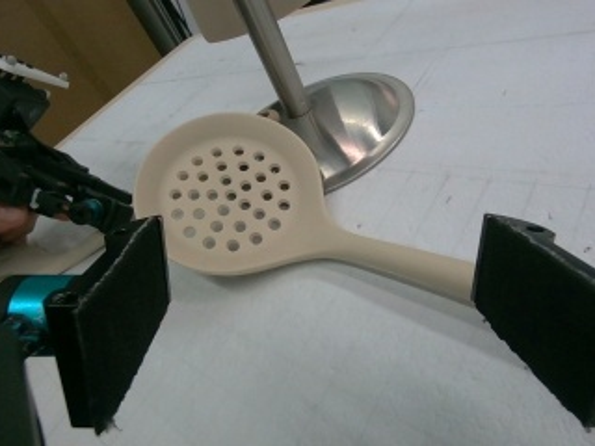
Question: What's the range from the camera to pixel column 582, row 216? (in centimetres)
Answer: 16.1

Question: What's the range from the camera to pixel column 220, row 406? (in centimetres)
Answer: 16.4

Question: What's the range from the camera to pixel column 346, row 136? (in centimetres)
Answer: 24.6

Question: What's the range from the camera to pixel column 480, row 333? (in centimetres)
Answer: 14.5

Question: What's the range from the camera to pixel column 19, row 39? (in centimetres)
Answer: 158.6

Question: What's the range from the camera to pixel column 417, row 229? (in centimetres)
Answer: 18.9

